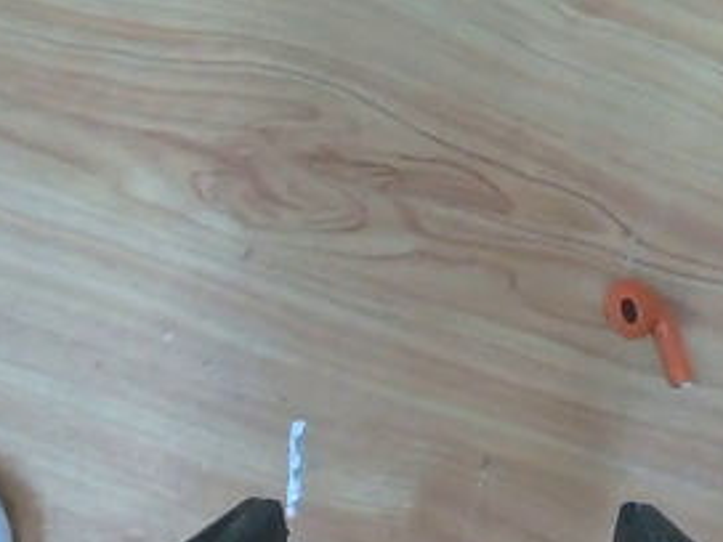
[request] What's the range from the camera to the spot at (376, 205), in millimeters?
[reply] 273 mm.
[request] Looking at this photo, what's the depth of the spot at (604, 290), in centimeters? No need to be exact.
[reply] 26 cm.
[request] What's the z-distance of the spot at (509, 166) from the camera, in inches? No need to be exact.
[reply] 11 in.
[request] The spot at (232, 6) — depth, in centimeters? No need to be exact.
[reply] 28 cm.
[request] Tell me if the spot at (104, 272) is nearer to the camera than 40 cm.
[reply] Yes.
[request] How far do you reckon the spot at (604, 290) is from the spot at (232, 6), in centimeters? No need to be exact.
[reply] 12 cm.
